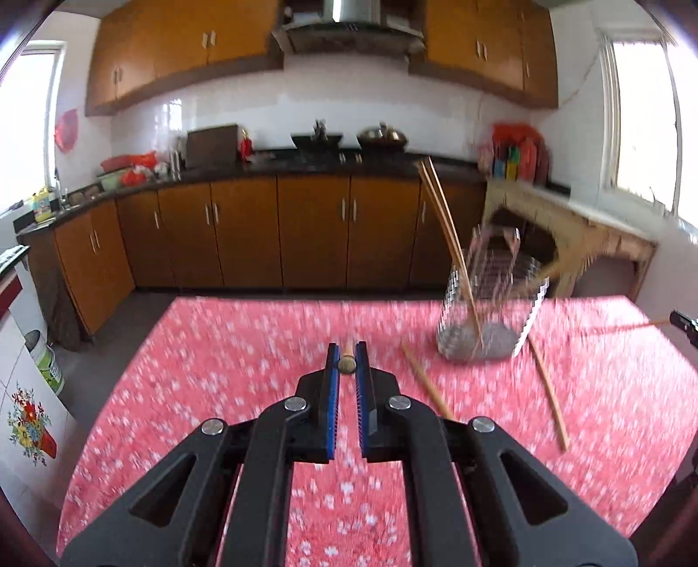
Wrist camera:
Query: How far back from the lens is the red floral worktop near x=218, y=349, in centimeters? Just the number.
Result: 33
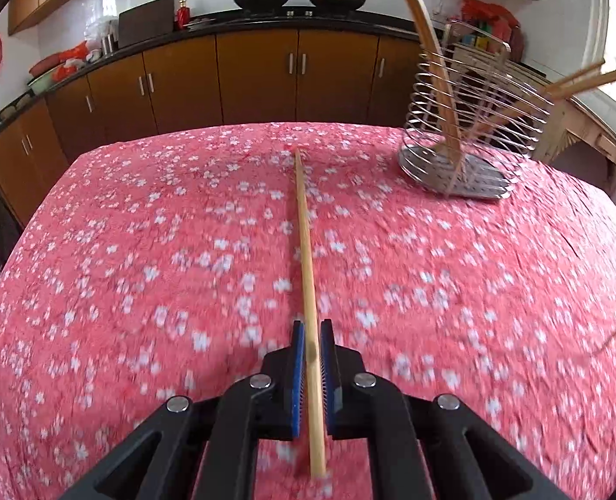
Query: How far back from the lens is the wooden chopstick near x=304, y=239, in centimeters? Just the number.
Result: 18
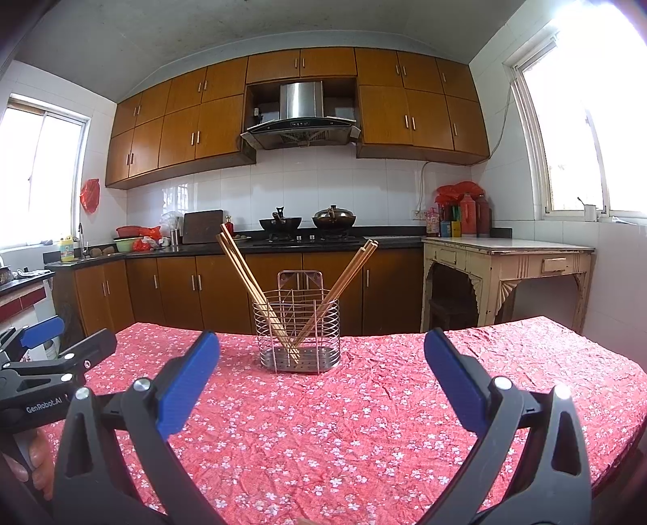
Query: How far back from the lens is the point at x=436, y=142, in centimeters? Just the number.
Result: 158
